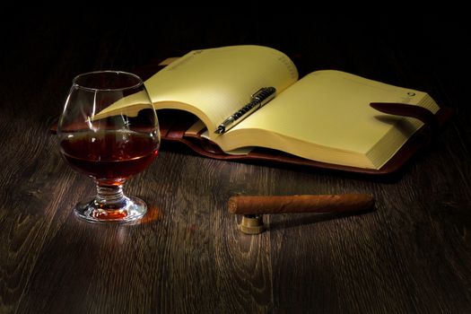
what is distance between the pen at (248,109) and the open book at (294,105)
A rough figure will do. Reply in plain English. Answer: I'd say 5 cm.
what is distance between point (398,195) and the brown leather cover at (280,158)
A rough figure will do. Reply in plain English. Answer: I'd say 12 cm.
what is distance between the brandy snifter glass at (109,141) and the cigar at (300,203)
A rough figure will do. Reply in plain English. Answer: I'd say 16 cm.
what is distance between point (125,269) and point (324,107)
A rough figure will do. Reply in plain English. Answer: I'd say 32 cm.
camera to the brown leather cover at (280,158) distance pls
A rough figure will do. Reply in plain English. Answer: Approximately 120 cm.
